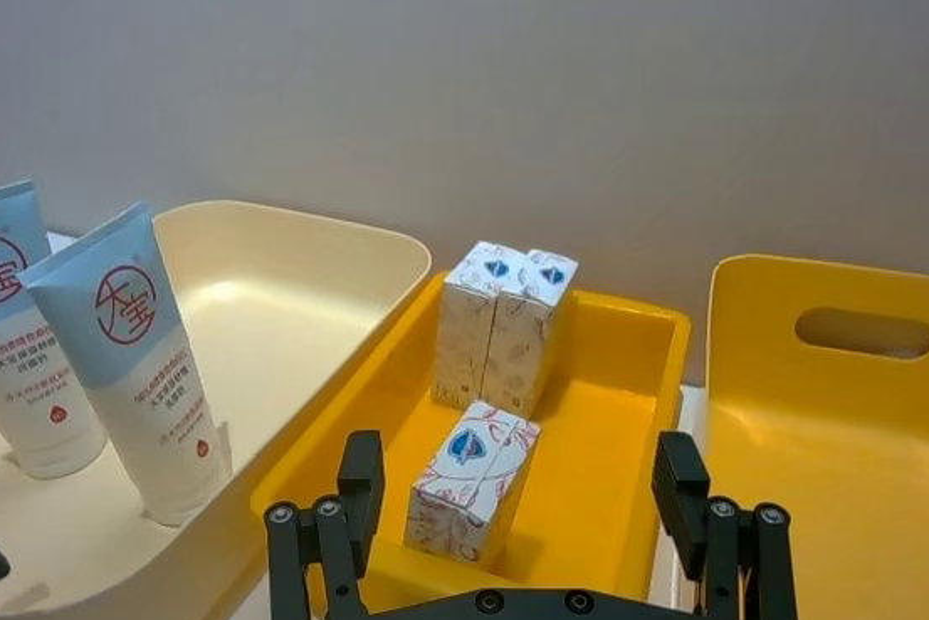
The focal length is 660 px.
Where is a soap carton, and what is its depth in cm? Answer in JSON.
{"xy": [467, 493], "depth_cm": 26.8}
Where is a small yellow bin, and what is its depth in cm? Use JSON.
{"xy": [583, 531], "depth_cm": 37.7}
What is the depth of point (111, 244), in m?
0.309
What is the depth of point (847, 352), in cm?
42.0
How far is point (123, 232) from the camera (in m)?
0.316
